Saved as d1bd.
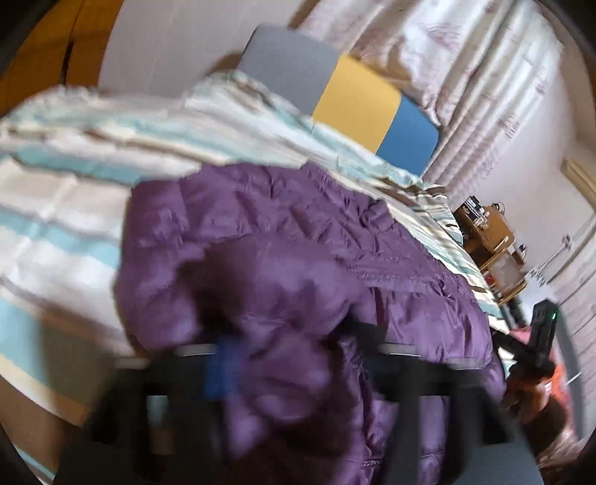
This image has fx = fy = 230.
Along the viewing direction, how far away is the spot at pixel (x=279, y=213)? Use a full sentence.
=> Along the camera's viewing axis, the spot at pixel (x=279, y=213) is 9.1 inches out.
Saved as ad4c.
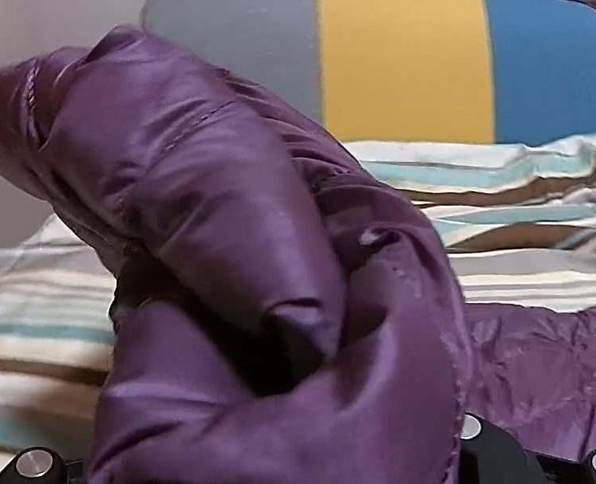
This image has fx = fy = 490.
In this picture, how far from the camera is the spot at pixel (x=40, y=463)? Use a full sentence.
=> Looking through the camera, the spot at pixel (x=40, y=463) is about 2.6 inches away.
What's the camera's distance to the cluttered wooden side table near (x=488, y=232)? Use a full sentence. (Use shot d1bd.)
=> The cluttered wooden side table near (x=488, y=232) sits 64.4 inches from the camera.
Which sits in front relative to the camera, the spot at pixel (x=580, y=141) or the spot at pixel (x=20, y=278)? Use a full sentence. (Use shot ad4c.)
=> Weighing the spot at pixel (x=580, y=141) against the spot at pixel (x=20, y=278) for camera distance, the nearer is the spot at pixel (x=20, y=278).
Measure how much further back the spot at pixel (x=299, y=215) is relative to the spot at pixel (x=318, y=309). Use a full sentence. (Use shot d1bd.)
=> From the viewpoint, the spot at pixel (x=299, y=215) is farther than the spot at pixel (x=318, y=309) by approximately 4.9 inches.
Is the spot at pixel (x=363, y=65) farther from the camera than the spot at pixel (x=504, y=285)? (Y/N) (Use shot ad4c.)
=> Y
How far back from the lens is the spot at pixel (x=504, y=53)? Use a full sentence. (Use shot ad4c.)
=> Measured from the camera, the spot at pixel (x=504, y=53) is 38.6 inches away.
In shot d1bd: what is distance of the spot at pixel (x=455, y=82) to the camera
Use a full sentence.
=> Measured from the camera, the spot at pixel (x=455, y=82) is 32.2 inches away.
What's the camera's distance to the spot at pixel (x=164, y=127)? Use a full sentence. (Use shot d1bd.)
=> The camera depth at the spot at pixel (x=164, y=127) is 11.2 inches.
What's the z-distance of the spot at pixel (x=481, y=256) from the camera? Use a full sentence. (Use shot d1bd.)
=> The depth of the spot at pixel (x=481, y=256) is 60.4 inches.
